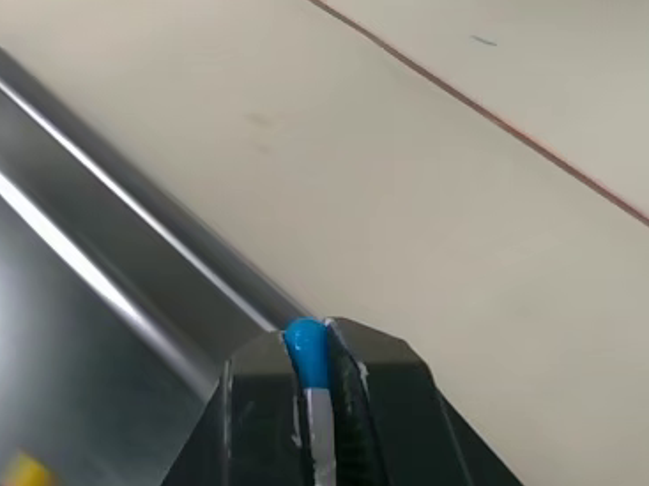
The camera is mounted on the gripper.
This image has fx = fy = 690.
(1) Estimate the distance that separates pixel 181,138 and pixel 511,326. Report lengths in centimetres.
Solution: 12 cm
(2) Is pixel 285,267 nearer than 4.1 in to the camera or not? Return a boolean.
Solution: false
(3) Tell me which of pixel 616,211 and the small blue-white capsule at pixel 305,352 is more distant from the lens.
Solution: pixel 616,211
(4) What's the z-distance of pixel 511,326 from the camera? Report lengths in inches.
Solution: 8 in
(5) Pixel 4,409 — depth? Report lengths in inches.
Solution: 7 in
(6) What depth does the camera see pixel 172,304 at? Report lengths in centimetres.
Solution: 19 cm
